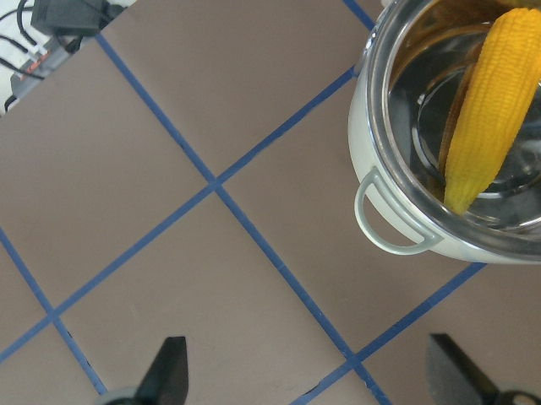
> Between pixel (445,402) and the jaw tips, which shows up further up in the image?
The jaw tips.
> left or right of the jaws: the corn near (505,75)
Right.
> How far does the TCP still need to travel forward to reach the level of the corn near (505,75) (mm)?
About 175 millimetres.
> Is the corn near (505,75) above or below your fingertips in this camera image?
Above.
